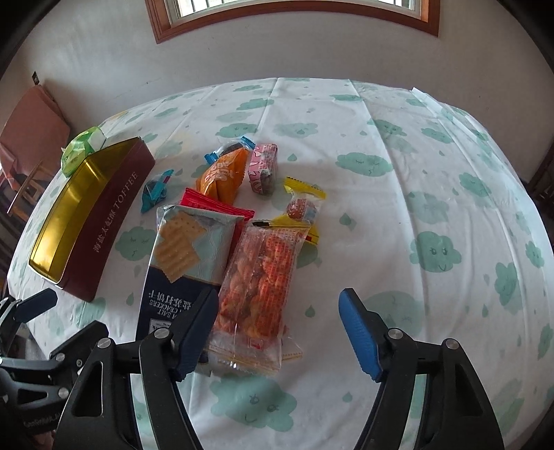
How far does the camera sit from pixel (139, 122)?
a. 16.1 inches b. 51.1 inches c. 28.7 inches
a. 16.1 inches
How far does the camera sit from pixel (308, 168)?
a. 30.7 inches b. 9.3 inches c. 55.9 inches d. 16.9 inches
b. 9.3 inches
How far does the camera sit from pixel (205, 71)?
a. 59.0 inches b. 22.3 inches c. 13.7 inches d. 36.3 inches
d. 36.3 inches
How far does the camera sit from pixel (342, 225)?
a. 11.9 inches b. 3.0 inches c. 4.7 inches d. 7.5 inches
d. 7.5 inches
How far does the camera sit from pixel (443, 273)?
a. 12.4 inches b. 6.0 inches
b. 6.0 inches
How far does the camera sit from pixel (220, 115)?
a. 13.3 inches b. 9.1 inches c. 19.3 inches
a. 13.3 inches
